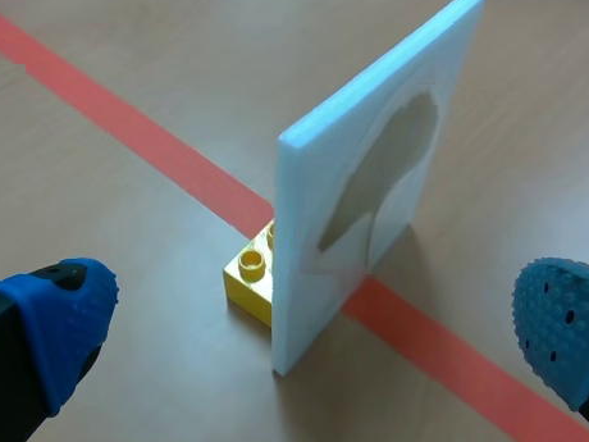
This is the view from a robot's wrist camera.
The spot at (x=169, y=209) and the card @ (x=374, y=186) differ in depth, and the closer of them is the card @ (x=374, y=186).
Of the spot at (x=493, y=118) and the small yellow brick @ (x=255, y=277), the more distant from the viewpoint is the spot at (x=493, y=118).
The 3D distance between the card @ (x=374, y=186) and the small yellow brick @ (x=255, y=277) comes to 0.052 m.
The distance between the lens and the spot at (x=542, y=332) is 0.102 m.
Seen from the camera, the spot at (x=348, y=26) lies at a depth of 0.292 m.
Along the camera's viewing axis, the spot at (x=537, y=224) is 0.215 m out.
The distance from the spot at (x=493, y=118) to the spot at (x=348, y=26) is 0.097 m.
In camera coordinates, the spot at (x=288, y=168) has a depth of 0.098 m.
